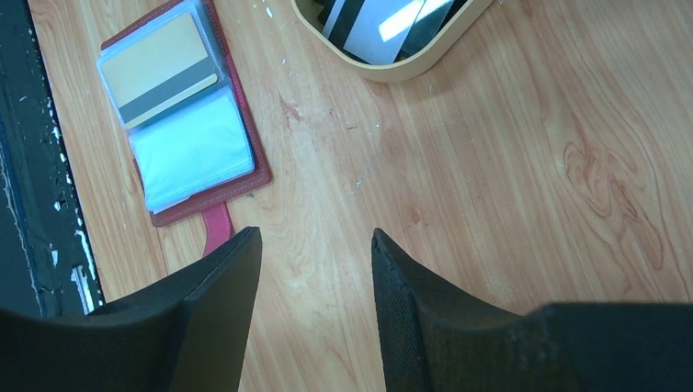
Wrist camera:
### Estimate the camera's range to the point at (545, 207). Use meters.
0.238 meters

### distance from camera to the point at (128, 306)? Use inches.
2.9 inches

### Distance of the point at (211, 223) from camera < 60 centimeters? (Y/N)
Y

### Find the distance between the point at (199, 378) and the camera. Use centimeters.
8.1 centimeters

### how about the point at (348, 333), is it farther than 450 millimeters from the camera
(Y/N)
N

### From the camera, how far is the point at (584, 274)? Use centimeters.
23.3 centimeters

